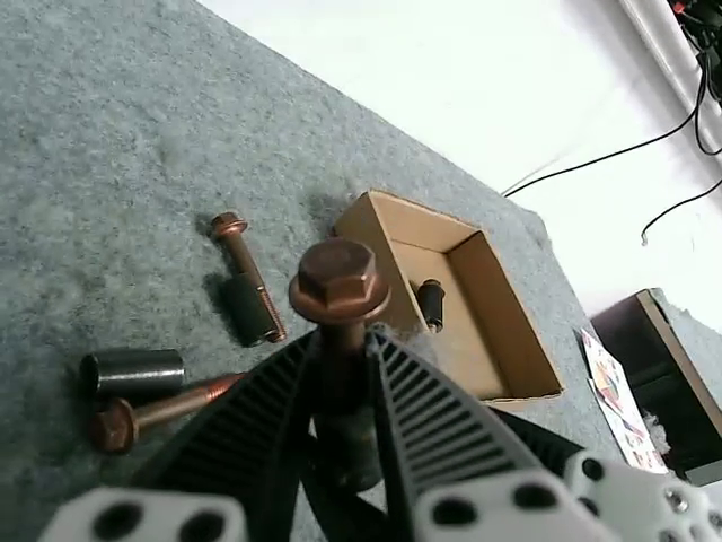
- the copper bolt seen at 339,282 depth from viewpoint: 4 inches
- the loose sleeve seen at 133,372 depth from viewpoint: 7 inches
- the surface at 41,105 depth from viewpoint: 8 inches
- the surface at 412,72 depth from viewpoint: 20 inches
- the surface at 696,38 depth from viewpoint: 22 inches
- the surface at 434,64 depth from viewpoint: 20 inches
